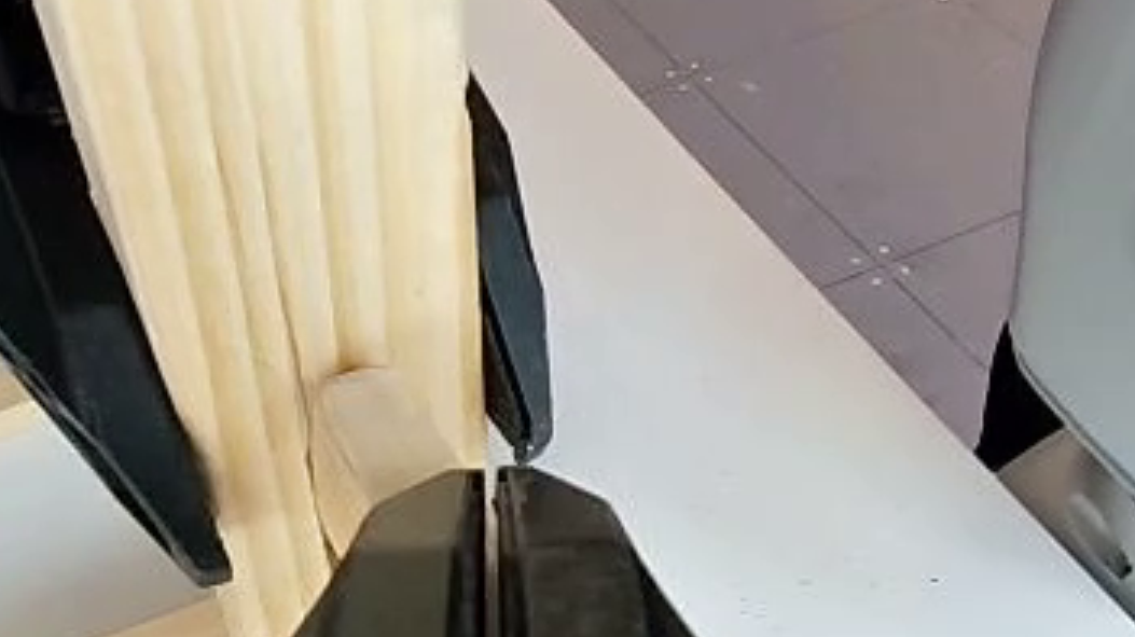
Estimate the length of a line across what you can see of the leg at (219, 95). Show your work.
Physical span ~ 4.1 cm
Edge pixels: (75, 138), (460, 26)
Apparent span = sqrt((460 - 75)**2 + (138 - 26)**2) = 401 px
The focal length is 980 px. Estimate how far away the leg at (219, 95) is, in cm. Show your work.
Depth = focal length * physical span / apparent span = 980 * 4.1 / 401 = 10.0 cm
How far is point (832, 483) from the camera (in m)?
0.274
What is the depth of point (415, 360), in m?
0.122
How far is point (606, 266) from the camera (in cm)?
33.2
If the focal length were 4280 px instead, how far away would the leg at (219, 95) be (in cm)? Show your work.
Depth = focal length * physical span / apparent span = 4280 * 4.1 / 401 = 43.8 cm
